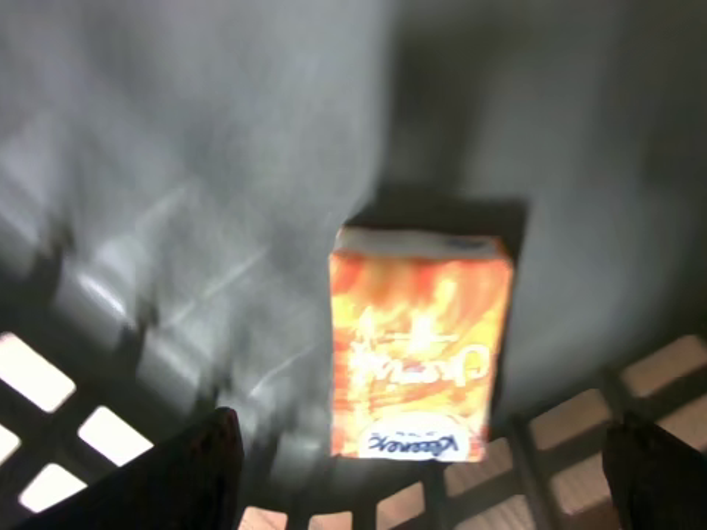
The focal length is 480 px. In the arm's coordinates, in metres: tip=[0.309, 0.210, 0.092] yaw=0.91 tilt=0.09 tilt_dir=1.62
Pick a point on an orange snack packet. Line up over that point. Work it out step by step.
Orange snack packet: pixel (420, 281)
Spot straight below the gripper: (406, 320)
Error right in the picture ≈ 0.004 m
Error up in the picture ≈ 0.012 m
Picture right, in the arm's axes = (cos(yaw), sin(yaw)) = (cos(0.91), sin(0.91)) = (0.614, 0.790)
Picture up, in the arm's axes = (-sin(yaw), cos(yaw)) = (-0.790, 0.614)
Move = error right · picture right + error up · picture up = 0.004 · (0.614, 0.790) + 0.012 · (-0.790, 0.614) = (-0.007, 0.011) m
Goal = tip + move = (0.309, 0.210) + (-0.007, 0.011) = (0.302, 0.221) m
Length of the move = √((-0.007)² + 0.011²) = 0.013 m
Lined up before moving (within 0.02 m)? 0.013 < 0.02, so yes
